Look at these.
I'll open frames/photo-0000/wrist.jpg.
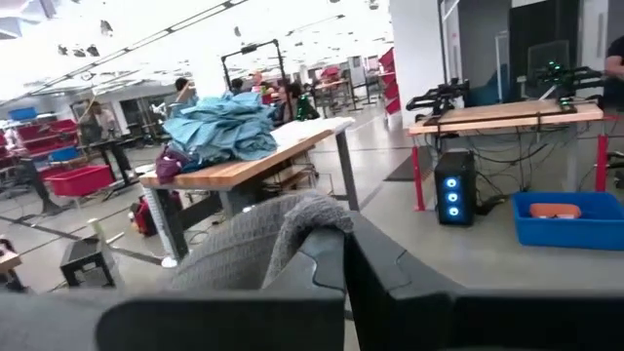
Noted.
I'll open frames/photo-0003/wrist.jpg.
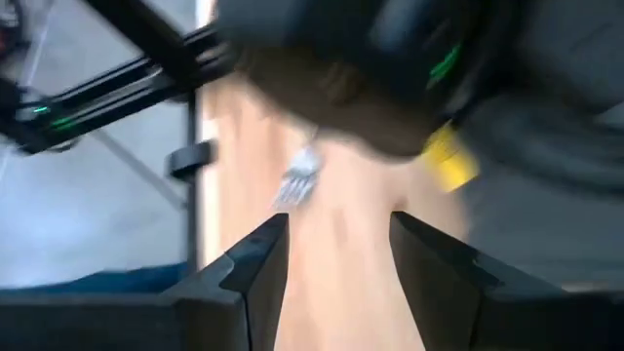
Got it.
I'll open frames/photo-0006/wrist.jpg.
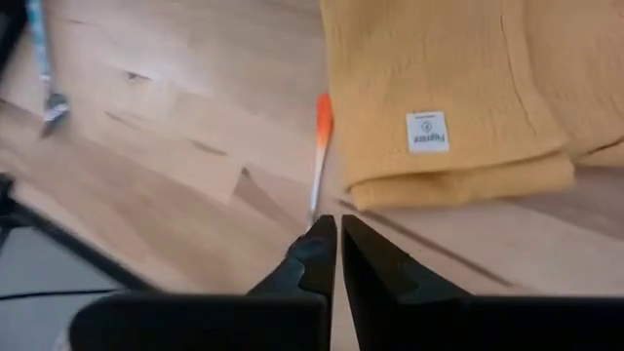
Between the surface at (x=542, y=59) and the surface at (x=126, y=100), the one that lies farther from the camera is the surface at (x=126, y=100).
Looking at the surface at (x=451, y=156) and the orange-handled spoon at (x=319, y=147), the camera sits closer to the surface at (x=451, y=156).
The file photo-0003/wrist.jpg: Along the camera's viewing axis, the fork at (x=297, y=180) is 0.28 m out.
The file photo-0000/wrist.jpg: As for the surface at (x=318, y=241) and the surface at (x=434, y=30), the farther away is the surface at (x=434, y=30).
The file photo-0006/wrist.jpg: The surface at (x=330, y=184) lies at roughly 0.27 m from the camera.
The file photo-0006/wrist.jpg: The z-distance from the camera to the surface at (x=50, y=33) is 0.40 m.
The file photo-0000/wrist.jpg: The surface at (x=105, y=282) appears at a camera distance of 2.18 m.
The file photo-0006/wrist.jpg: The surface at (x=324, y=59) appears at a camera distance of 0.29 m.
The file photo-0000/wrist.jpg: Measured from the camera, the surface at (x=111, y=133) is 4.95 m away.
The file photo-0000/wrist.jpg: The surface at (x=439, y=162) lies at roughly 2.71 m from the camera.
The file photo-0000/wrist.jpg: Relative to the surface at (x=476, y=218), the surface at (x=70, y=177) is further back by 0.62 m.
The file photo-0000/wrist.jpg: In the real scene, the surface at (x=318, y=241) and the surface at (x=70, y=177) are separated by 4.14 m, point to point.
